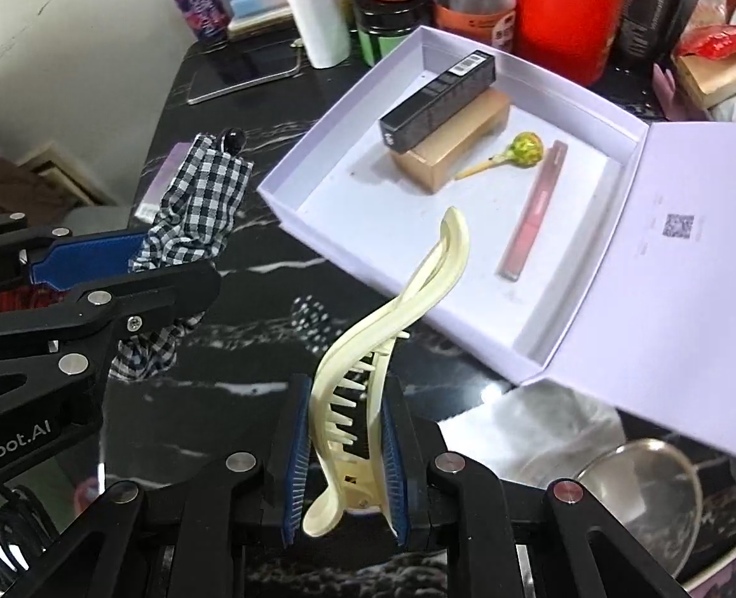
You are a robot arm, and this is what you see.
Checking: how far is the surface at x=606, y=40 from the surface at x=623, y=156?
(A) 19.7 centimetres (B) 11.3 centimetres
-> (B) 11.3 centimetres
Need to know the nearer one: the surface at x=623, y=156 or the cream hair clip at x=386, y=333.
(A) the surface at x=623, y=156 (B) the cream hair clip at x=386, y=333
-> (B) the cream hair clip at x=386, y=333
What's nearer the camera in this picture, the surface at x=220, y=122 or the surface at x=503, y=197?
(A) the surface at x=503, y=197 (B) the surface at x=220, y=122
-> (A) the surface at x=503, y=197
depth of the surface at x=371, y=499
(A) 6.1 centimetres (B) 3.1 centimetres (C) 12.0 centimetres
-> (C) 12.0 centimetres
